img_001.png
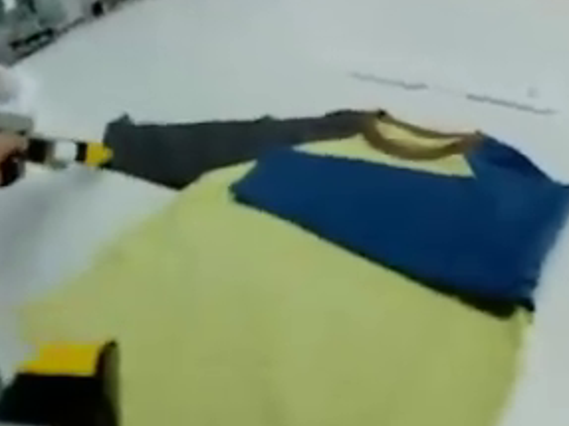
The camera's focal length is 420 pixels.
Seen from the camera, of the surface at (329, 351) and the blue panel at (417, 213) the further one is the blue panel at (417, 213).
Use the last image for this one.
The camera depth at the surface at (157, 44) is 957 mm.
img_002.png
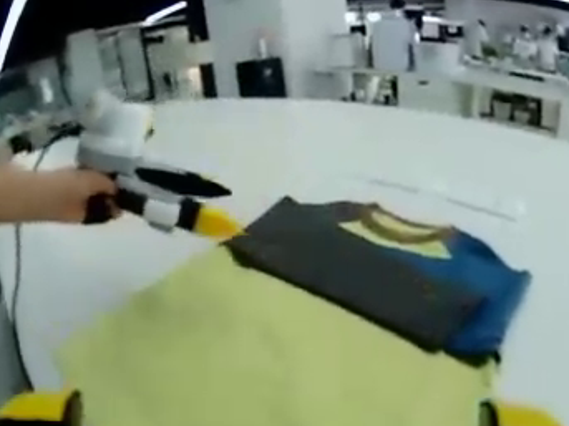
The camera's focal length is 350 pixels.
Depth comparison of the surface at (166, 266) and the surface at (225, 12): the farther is the surface at (225, 12).
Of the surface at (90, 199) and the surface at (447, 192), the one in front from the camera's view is the surface at (90, 199).
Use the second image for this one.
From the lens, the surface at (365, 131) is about 856 mm away.
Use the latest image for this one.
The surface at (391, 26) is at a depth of 2205 mm.
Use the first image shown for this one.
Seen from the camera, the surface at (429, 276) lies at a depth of 279 mm.
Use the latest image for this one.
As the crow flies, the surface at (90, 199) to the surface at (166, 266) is 138 mm.
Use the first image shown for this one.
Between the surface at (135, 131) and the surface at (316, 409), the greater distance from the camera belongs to the surface at (135, 131).
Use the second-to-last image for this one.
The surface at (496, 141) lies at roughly 378 mm from the camera.
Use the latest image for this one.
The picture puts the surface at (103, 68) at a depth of 4886 mm.
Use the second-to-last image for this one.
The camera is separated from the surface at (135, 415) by 254 mm.
